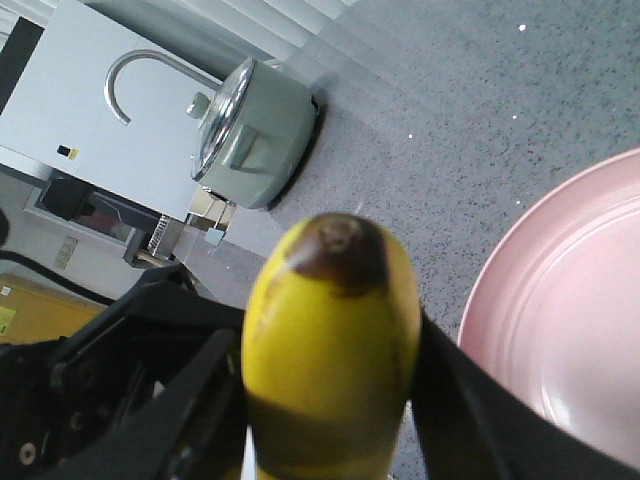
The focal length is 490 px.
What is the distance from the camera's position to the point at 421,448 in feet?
0.220

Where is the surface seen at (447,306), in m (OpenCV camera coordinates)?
(0.096, 0.057, 0.364)

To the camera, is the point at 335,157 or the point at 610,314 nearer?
the point at 610,314

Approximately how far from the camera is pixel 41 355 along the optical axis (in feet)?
0.557

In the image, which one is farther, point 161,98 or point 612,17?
point 161,98

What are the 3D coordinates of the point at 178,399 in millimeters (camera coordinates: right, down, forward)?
(-23, 29, 83)

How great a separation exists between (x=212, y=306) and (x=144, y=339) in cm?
2.6

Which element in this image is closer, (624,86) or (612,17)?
(624,86)

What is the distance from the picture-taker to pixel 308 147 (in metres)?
0.828

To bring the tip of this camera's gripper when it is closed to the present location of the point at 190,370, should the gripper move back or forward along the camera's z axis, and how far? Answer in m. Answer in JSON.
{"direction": "back", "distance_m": 0.023}

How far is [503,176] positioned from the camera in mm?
375

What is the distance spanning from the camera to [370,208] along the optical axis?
0.538m

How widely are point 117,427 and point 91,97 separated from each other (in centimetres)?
185.4

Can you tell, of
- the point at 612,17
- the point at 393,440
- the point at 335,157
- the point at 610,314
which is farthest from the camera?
the point at 335,157

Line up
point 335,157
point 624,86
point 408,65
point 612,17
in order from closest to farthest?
1. point 624,86
2. point 612,17
3. point 408,65
4. point 335,157

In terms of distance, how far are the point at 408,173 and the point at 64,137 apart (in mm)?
1566

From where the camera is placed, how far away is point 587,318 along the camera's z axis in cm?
26.1

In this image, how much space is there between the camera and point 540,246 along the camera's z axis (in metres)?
0.291

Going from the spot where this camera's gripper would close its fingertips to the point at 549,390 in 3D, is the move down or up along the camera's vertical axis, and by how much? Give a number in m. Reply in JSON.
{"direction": "down", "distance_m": 0.054}

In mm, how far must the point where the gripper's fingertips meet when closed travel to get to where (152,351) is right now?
89

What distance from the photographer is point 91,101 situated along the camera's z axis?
1.707 meters

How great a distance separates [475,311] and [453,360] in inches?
8.66

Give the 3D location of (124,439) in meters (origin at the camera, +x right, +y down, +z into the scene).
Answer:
(-0.028, 0.031, 0.072)

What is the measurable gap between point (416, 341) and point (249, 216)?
882 millimetres

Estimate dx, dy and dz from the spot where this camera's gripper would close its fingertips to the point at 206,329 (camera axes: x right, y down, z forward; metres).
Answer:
(-0.042, 0.004, 0.058)

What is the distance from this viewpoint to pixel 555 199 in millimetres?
279

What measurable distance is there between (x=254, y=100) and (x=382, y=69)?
21.1 centimetres
